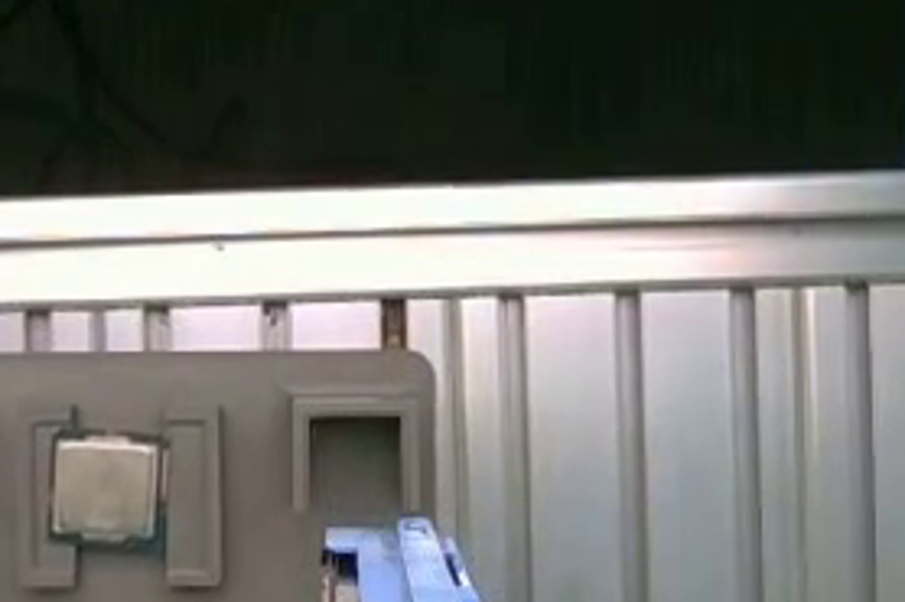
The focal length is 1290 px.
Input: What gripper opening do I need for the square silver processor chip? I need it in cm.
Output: 3.4
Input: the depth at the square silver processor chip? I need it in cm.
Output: 41.3
